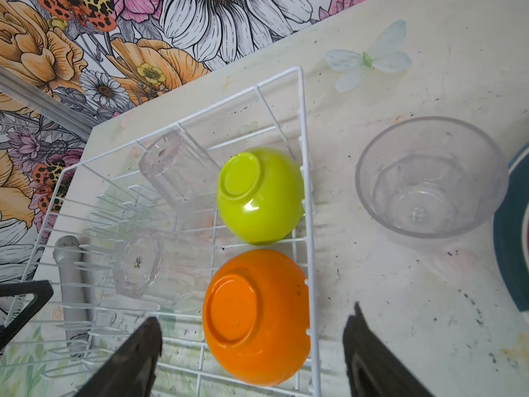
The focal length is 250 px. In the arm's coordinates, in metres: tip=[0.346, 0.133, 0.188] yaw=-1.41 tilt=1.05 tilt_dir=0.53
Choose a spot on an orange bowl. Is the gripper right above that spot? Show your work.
Orange bowl: at (256, 302)
Where the gripper would land: (307, 329)
Gap right in the picture ≈ -0.054 m
Gap up in the picture ≈ 0.018 m
Picture right, in the arm's axes = (cos(yaw), sin(yaw)) = (cos(-1.41), sin(-1.41)) = (0.160, -0.987)
Picture up, in the arm's axes = (-sin(yaw), cos(yaw)) = (0.987, 0.160)
Move = gap right * picture right + gap up * picture up = -0.054 * (0.160, -0.987) + 0.018 * (0.987, 0.160) = (0.009, 0.056) m
Target = tip + move = (0.346, 0.133) + (0.009, 0.056) = (0.355, 0.189) m
Distance to move = sqrt(0.009^2 + 0.056^2) = 0.057 m
Lined up (within 0.02 m)? 0.057 >= 0.02, so no
